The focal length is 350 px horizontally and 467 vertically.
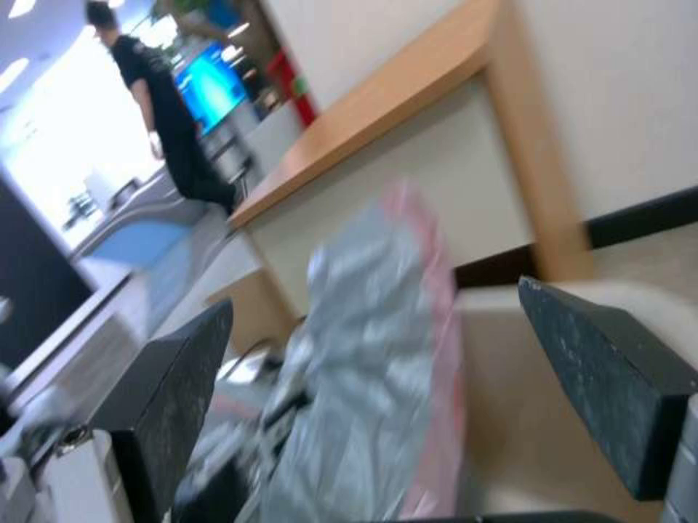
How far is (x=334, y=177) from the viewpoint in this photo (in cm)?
43.4

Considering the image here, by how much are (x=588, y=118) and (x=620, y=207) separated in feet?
0.52

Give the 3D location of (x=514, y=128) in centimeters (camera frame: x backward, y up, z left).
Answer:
(-33.9, 9.8, -15.7)

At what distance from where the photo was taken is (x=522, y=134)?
0.36 meters

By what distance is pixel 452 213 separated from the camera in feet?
1.32

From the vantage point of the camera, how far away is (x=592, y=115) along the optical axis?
24.31 inches

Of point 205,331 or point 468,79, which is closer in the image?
point 205,331

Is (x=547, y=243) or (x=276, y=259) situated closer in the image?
(x=547, y=243)

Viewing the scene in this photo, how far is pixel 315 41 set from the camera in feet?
2.39

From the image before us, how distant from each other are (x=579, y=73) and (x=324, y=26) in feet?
1.53

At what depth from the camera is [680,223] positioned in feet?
2.14

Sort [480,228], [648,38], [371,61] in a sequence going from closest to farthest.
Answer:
[480,228] < [648,38] < [371,61]

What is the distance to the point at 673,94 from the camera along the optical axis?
56.7 centimetres

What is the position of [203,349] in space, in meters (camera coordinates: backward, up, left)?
(-0.103, -0.018, 0.043)

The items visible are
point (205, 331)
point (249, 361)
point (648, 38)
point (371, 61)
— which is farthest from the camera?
point (249, 361)

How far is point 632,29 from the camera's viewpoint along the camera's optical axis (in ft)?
1.79

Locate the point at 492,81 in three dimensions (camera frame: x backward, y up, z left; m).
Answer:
(-0.319, 0.124, -0.128)

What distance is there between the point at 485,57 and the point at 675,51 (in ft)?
1.51

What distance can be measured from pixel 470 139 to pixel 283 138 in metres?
0.89

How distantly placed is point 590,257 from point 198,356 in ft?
2.62

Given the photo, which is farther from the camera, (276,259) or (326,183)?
(276,259)

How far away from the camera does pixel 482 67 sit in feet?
1.03

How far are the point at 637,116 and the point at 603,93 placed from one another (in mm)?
65
